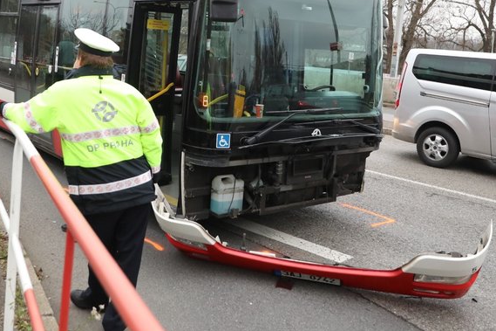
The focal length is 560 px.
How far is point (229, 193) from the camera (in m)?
4.922
